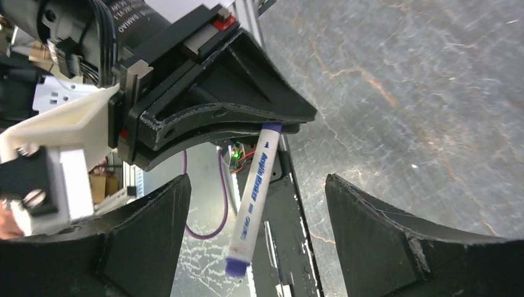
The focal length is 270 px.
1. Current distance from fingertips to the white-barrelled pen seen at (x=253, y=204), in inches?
0.6
